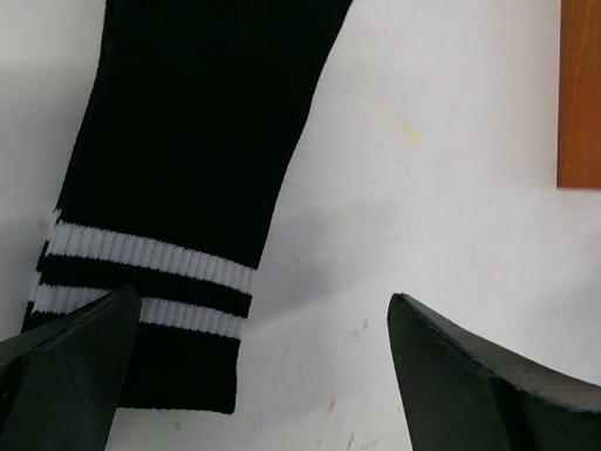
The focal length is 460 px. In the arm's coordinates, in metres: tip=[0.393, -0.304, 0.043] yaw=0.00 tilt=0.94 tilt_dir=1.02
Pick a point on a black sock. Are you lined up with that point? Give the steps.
Black sock: at (214, 47)
Spot straight below the gripper: (225, 287)
Error right in the picture ≈ -0.007 m
Error up in the picture ≈ 0.083 m
Picture right, in the arm's axes = (cos(yaw), sin(yaw)) = (cos(0.00), sin(0.00)) = (1.000, 0.000)
Picture up, in the arm's axes = (-sin(yaw), cos(yaw)) = (0.000, 1.000)
Move = error right × picture right + error up × picture up = -0.007 × (1.000, 0.000) + 0.083 × (0.000, 1.000) = (-0.007, 0.083) m
Target = tip + move = (0.393, -0.304) + (-0.007, 0.083) = (0.386, -0.221) m
Distance to move = √((-0.007)² + 0.083²) = 0.083 m
Lined up (within 0.02 m)? 0.083 ≥ 0.02, so no
